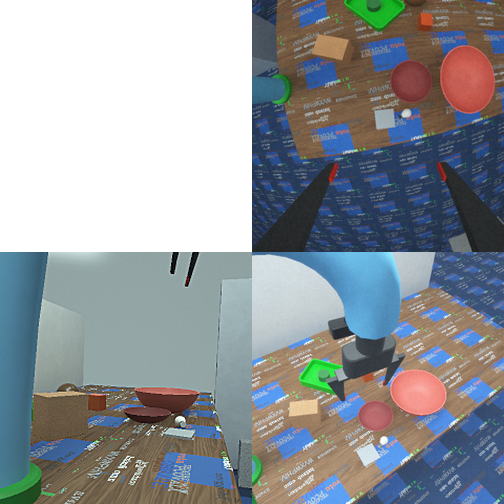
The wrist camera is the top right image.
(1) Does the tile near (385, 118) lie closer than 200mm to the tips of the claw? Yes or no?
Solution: No
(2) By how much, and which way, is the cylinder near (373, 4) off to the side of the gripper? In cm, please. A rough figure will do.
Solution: Left 3cm
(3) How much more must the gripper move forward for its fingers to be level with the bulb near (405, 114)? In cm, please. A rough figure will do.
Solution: 25cm
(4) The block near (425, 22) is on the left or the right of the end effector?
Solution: Right
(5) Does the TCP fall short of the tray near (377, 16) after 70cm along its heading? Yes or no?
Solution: No
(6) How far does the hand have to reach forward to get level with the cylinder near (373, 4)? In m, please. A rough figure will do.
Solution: 0.31m
